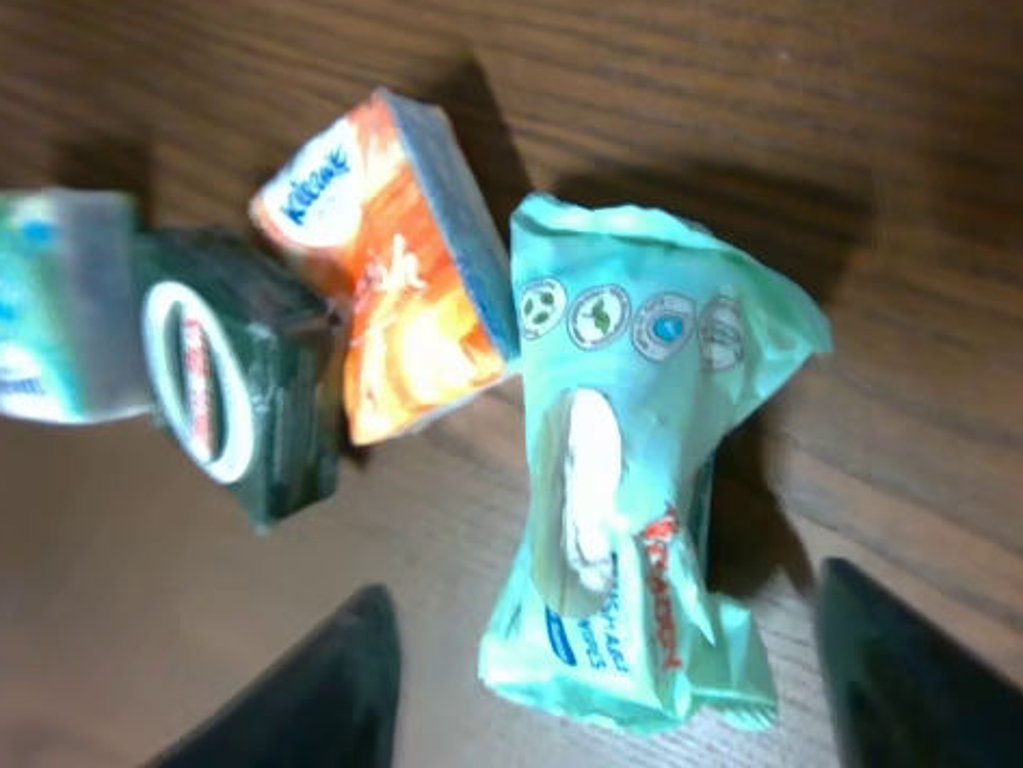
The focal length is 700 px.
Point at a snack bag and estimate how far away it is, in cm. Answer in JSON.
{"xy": [370, 213], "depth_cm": 16.2}
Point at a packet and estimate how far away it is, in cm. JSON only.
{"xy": [48, 236], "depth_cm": 21.1}
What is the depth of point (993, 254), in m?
0.142
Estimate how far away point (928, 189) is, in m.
0.145
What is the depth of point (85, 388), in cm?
21.9
